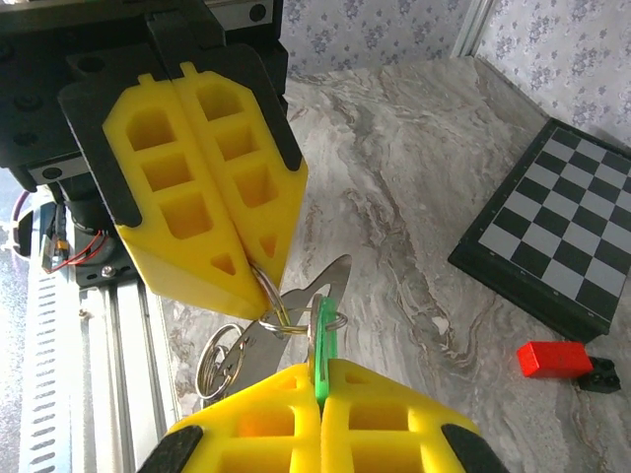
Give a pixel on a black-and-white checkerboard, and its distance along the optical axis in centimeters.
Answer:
[558, 241], 47.5 centimeters

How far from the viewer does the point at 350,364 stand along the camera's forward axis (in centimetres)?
8.9

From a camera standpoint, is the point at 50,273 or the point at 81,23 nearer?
the point at 81,23

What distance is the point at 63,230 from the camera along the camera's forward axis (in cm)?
47.0

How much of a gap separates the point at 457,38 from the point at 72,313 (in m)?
0.905

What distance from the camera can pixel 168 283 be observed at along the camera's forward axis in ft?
0.322

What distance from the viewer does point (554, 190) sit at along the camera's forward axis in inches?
20.91

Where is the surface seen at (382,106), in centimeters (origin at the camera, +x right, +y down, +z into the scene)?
(11.6, -23.2, 68.4)

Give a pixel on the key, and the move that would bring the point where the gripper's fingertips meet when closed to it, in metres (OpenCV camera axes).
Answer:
[321, 340], offset (0.000, -0.014, -0.015)

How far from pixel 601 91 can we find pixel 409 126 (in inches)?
12.75

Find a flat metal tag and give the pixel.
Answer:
[297, 310]

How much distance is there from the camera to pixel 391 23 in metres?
0.771

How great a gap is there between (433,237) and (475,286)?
0.082 meters

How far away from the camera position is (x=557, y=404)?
395mm

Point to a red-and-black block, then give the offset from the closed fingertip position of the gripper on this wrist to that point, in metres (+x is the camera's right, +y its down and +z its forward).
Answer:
[558,360], offset (0.248, 0.091, 0.299)

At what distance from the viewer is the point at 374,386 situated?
0.078 m

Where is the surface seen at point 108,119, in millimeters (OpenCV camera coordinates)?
(-49, -28, 90)

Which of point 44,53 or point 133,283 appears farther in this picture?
point 133,283

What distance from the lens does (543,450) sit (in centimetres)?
36.7

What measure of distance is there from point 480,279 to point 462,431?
0.451m

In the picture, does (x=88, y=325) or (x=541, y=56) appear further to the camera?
(x=541, y=56)
